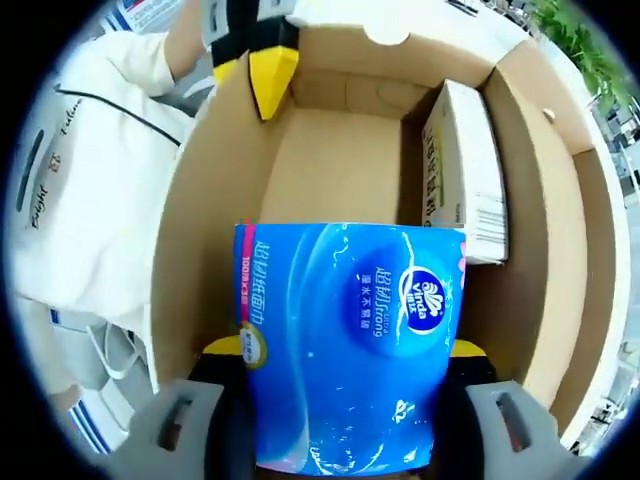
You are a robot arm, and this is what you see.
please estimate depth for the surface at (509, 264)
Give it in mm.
75 mm.
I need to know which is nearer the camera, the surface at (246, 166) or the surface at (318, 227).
The surface at (318, 227).
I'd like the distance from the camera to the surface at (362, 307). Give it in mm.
65 mm.
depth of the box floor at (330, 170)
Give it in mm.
153 mm.
